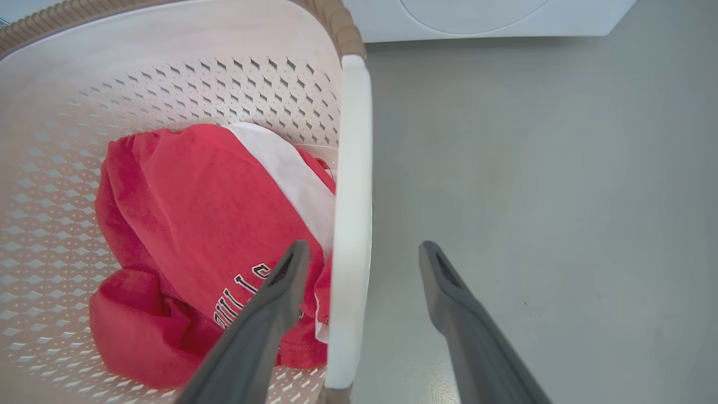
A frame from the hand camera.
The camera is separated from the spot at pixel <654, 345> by 19 cm.
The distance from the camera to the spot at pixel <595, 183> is 21 cm.
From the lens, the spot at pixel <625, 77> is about 21 cm away.
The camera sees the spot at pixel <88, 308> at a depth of 21 cm.
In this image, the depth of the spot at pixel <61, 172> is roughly 20 cm.
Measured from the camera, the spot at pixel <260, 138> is 19 cm away.
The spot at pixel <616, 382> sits 19 cm from the camera.
